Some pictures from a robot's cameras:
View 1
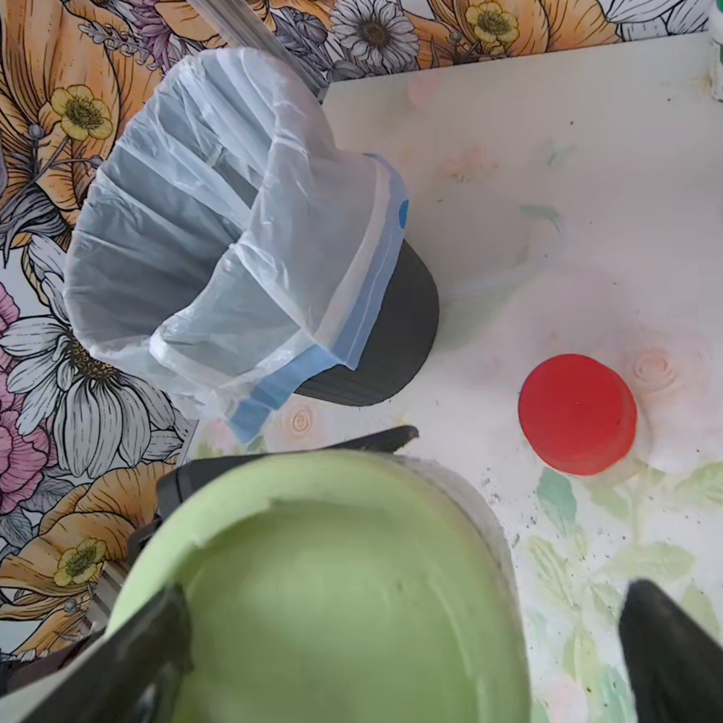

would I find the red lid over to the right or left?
Right
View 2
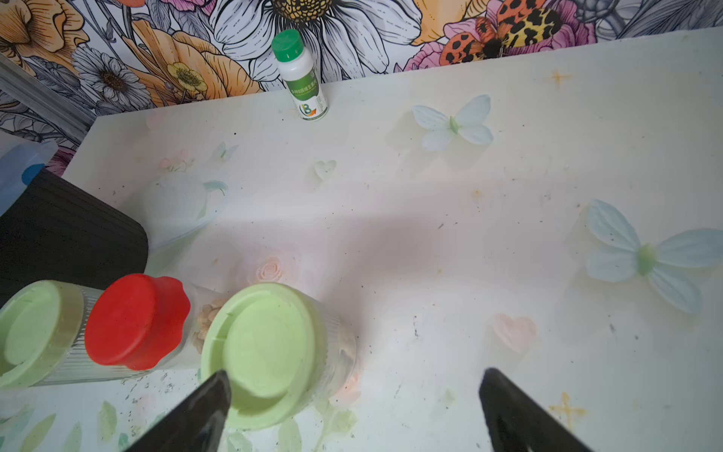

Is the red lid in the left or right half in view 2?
Left
